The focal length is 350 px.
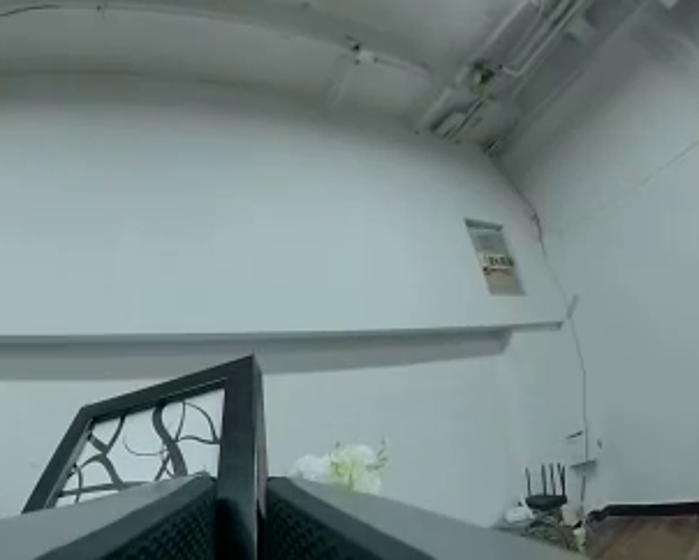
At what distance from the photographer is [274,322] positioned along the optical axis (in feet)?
4.689

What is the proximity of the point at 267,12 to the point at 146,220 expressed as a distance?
55.25 inches

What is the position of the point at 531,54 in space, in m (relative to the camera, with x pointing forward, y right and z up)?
(2.208, 1.307, 1.517)

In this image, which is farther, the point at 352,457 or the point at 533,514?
the point at 533,514

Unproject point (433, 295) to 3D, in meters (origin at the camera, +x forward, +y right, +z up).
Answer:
(1.962, 0.462, -0.078)

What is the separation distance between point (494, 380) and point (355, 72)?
2.013m

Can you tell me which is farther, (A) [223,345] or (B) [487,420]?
(B) [487,420]

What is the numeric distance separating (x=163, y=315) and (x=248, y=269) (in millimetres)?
427

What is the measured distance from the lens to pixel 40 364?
99.8cm

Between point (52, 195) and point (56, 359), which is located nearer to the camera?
point (56, 359)

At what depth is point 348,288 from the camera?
169.3 cm

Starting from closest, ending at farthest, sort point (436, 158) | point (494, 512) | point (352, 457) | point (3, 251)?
point (352, 457) → point (3, 251) → point (494, 512) → point (436, 158)

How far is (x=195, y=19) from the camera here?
1436 millimetres

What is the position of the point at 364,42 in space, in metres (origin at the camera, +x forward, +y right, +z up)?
(1.978, 0.157, 1.428)

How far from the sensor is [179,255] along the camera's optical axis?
1340mm

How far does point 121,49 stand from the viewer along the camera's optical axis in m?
1.499

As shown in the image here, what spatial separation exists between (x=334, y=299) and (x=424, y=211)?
0.957 meters

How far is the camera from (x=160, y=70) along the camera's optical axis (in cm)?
171.3

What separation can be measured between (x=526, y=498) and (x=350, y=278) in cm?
160.6

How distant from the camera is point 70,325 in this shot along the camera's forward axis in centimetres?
100.7

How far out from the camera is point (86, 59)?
144.5cm

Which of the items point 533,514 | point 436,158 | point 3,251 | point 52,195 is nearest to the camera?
point 3,251

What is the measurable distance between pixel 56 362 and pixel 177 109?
57.43 inches
